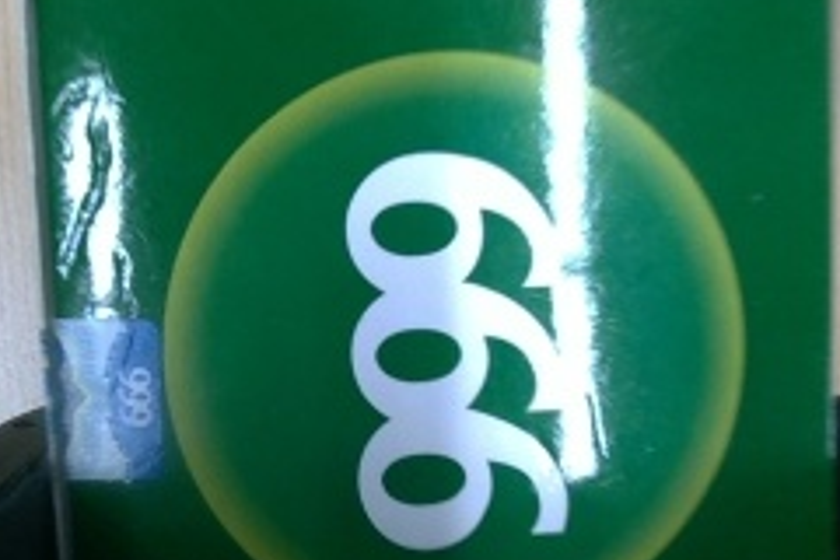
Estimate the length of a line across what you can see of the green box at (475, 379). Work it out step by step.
Physical size ≈ 7.1 cm
Edges: (50, 383), (827, 377)
Apparent size = √((827 - 50)² + (383 - 377)²) = 777 px
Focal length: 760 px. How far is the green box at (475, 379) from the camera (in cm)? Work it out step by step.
Distance from the camera = focal length · physical size / apparent size = 760 · 7.1 / 777 = 6.9 cm
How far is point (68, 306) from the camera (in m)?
0.069
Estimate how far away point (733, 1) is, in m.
0.069
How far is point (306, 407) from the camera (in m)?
0.070
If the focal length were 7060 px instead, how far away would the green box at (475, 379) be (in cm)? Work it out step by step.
Distance from the camera = focal length · physical size / apparent size = 7060 · 7.1 / 777 = 64.5 cm
